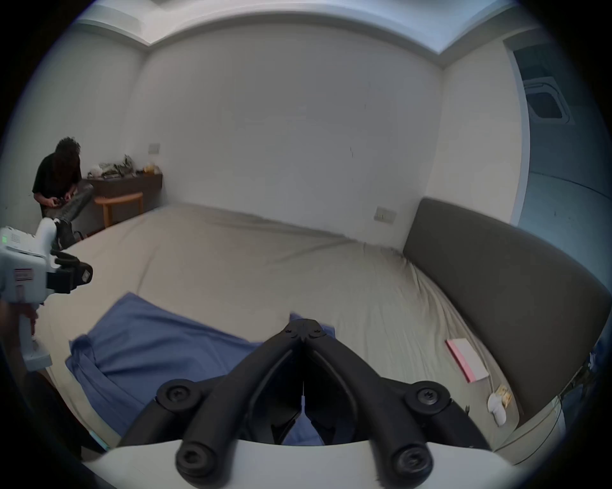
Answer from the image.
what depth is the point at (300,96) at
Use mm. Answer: Approx. 1035 mm
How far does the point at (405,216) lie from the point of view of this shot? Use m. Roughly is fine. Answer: Approx. 1.31 m
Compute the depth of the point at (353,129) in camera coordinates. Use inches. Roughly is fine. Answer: Approx. 44 in
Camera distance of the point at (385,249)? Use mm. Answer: Approx. 1354 mm
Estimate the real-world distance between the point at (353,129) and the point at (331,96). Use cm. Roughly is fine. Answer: Approx. 31 cm
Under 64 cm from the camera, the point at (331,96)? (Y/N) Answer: N
